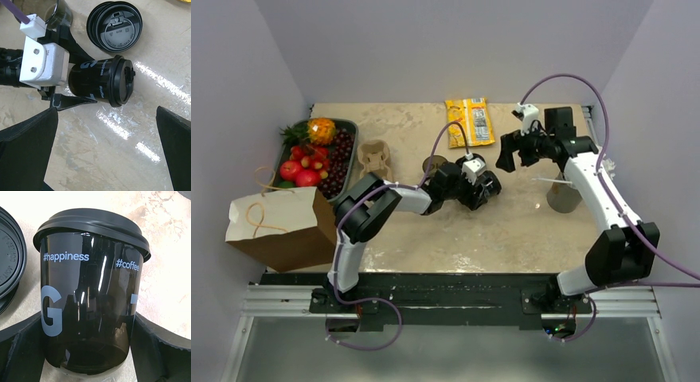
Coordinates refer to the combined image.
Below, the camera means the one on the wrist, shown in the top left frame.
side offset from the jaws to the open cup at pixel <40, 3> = 13.4 cm left
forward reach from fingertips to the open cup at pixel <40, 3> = 26.7 cm
